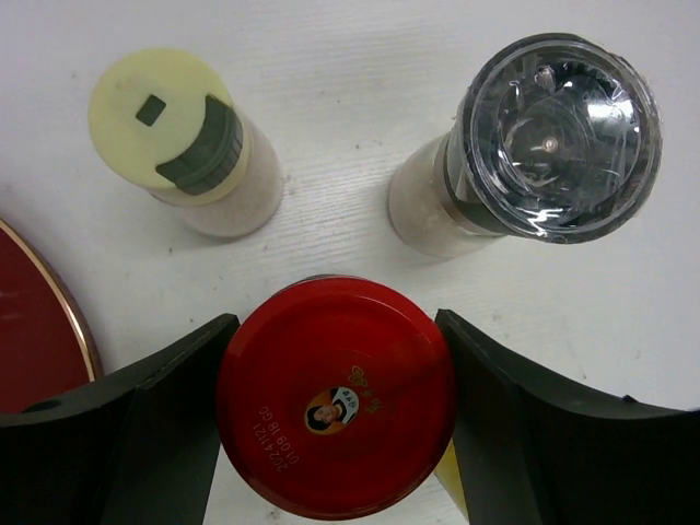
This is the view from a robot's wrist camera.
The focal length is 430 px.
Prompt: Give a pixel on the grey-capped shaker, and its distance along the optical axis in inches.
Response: [557, 131], 4.9 in

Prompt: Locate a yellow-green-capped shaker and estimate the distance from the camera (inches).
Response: [164, 120], 5.5 in

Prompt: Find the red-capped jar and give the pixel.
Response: [335, 410]

